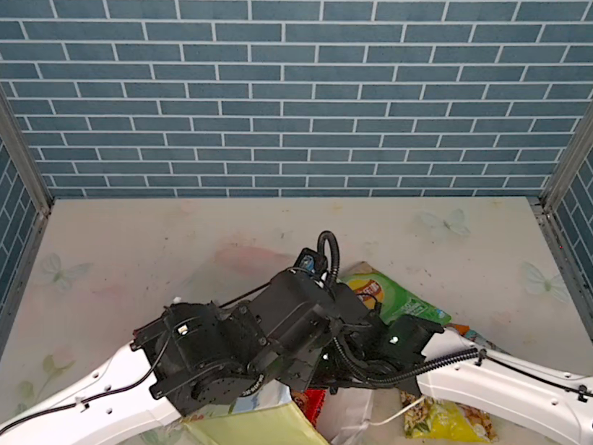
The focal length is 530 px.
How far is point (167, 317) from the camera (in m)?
0.45
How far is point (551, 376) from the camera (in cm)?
50.3
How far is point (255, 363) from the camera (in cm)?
46.5
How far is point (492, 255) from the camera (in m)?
1.15
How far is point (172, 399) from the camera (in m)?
0.43
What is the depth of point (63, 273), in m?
1.11
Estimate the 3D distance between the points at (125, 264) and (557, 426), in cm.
86.7
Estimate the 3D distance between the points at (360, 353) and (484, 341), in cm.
43.9
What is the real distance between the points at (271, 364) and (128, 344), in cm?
12.8
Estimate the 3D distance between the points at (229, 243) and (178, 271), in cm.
12.9
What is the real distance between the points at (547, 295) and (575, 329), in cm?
8.4
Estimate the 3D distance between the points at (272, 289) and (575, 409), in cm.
28.7
